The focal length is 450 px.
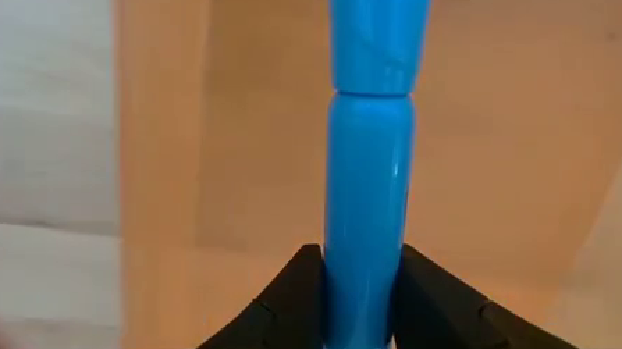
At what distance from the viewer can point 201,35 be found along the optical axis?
0.494 ft

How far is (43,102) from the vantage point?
15.5 cm

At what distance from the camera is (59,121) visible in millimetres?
158

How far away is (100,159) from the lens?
0.17 metres

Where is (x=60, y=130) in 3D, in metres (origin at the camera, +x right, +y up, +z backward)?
(-0.088, 0.016, -0.159)

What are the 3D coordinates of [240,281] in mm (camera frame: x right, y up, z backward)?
(-30, -46, -192)

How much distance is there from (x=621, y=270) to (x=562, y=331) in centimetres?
4.2

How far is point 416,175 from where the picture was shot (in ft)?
0.59

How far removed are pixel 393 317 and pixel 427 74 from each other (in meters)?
0.10

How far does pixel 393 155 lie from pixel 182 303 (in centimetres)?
14.6

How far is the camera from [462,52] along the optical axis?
0.525 feet

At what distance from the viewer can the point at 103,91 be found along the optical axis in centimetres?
15.5

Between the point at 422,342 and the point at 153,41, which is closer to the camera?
the point at 422,342

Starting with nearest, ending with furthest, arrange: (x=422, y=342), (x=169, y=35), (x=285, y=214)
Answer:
(x=422, y=342)
(x=169, y=35)
(x=285, y=214)

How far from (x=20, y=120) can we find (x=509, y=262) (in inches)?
8.05

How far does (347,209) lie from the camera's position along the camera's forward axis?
85 mm

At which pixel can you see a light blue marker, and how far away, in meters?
(366, 145), 0.081 meters

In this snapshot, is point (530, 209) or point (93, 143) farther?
point (530, 209)
